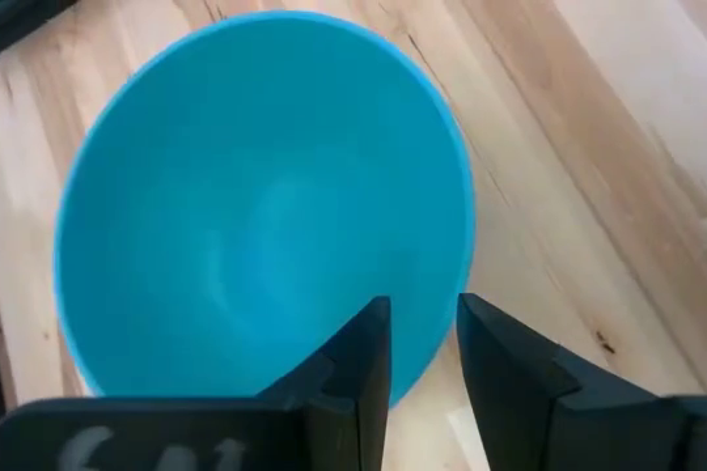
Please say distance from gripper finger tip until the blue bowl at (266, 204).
4.6 in

